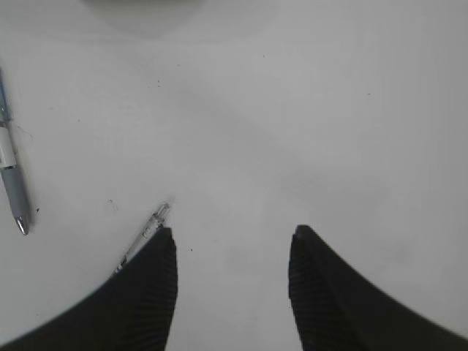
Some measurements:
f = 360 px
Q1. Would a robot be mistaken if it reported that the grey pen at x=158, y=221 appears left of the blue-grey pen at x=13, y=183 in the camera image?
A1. Yes

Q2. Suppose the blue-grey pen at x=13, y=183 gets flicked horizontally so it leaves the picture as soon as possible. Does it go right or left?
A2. Left

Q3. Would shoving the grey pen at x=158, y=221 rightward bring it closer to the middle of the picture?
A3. Yes

